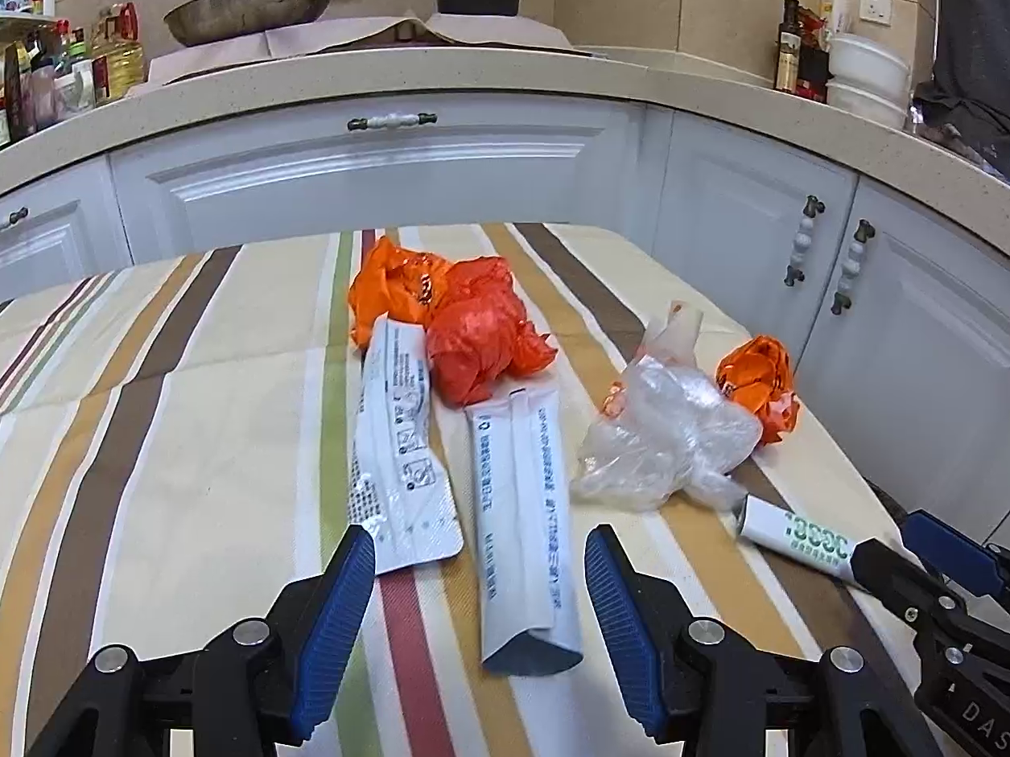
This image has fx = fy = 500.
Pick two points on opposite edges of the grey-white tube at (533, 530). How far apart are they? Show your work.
Real span ~ 3.0 cm
Edges: (476, 535), (570, 527)
Apparent span = sqrt((570 - 476)**2 + (535 - 527)**2) = 94 px
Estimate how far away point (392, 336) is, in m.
0.23
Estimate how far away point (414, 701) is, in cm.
12.7
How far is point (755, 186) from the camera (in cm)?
53.0
